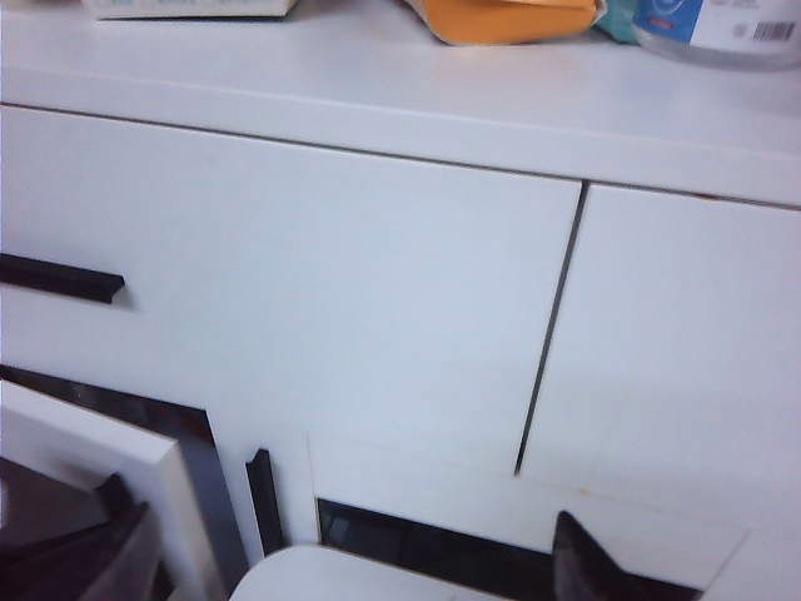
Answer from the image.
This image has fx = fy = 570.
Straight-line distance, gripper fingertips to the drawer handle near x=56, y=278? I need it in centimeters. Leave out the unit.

27.6

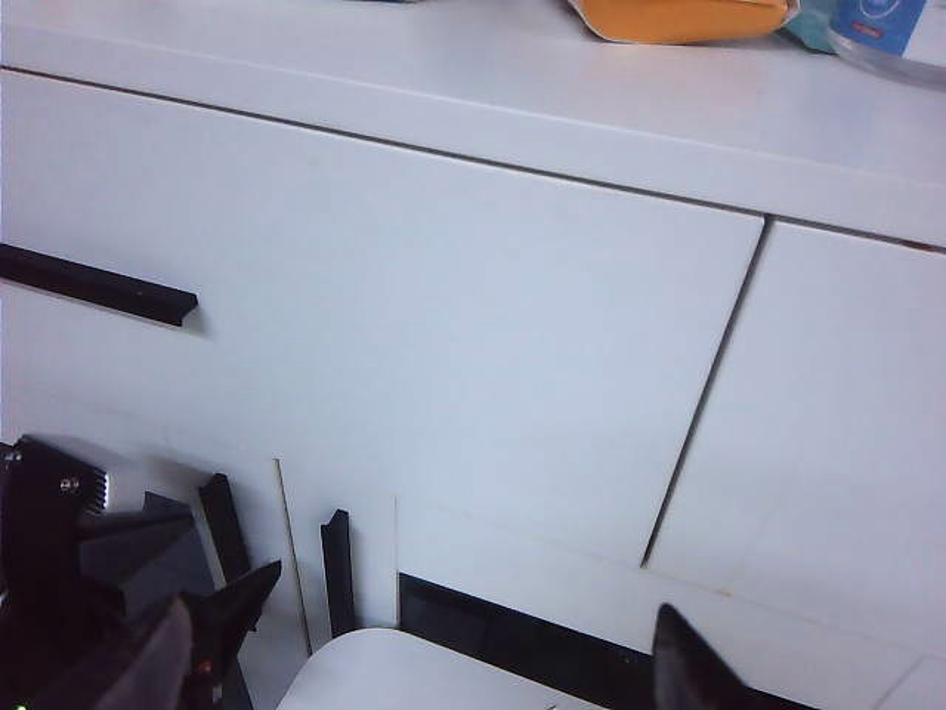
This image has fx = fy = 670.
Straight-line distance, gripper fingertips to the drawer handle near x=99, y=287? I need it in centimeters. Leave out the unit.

27.4

